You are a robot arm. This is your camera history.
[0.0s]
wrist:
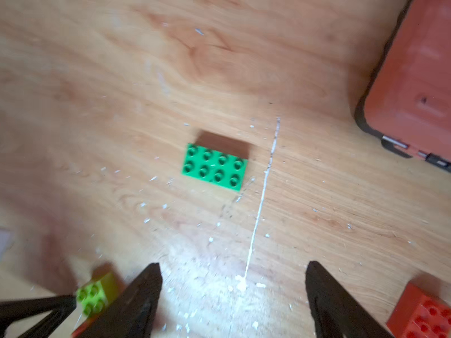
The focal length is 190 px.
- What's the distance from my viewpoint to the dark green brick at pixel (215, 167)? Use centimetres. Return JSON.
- {"answer_cm": 19.2}
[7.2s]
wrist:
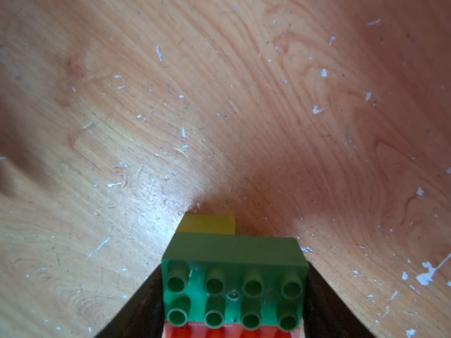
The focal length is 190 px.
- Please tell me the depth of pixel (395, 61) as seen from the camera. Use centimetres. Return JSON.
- {"answer_cm": 9.1}
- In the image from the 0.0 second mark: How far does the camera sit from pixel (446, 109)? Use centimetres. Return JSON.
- {"answer_cm": 12.2}
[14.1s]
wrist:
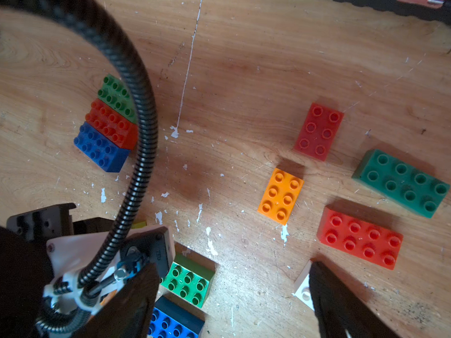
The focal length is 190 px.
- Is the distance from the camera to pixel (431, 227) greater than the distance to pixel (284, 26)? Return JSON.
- {"answer": false}
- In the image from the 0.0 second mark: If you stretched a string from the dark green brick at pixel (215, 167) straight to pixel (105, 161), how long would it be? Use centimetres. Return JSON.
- {"answer_cm": 14.1}
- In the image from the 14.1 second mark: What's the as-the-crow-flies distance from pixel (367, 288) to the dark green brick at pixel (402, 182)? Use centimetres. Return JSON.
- {"answer_cm": 10.4}
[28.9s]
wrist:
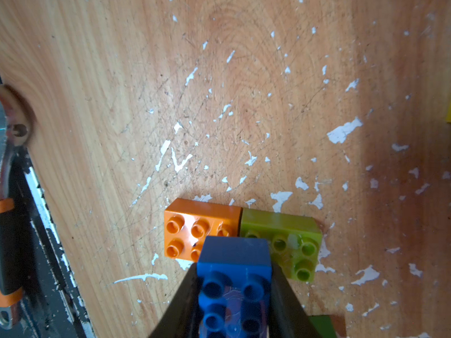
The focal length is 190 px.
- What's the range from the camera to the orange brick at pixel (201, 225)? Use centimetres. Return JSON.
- {"answer_cm": 12.0}
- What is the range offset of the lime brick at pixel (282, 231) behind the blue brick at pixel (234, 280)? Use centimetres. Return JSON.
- {"answer_cm": 3.6}
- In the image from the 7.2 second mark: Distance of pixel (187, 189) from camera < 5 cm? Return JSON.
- {"answer": false}
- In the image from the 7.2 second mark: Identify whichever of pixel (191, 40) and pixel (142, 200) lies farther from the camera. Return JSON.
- {"answer": "pixel (142, 200)"}
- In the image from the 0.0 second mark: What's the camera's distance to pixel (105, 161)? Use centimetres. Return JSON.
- {"answer_cm": 23.7}
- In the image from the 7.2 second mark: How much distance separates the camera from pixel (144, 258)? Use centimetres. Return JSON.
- {"answer_cm": 12.8}
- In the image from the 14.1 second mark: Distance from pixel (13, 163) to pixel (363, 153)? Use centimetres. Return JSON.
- {"answer_cm": 53.5}
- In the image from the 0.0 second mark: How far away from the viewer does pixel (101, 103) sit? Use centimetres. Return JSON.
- {"answer_cm": 23.4}
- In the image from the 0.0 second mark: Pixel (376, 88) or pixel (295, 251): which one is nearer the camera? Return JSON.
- {"answer": "pixel (376, 88)"}
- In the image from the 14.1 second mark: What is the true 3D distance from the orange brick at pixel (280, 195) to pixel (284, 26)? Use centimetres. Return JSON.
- {"answer_cm": 18.3}
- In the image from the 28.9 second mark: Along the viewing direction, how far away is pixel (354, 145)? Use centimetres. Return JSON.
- {"answer_cm": 11.3}
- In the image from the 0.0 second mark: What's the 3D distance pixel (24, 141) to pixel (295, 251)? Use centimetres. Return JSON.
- {"answer_cm": 35.7}
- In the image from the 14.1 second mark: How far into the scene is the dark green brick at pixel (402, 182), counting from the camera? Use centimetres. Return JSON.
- {"answer_cm": 16.3}
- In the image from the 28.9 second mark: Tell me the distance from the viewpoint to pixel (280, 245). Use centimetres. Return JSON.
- {"answer_cm": 11.7}
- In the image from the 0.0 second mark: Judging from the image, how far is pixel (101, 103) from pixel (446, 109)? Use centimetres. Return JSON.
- {"answer_cm": 32.3}
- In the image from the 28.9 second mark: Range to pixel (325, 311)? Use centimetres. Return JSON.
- {"answer_cm": 14.0}
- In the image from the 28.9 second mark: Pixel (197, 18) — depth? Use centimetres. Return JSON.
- {"answer_cm": 11.4}
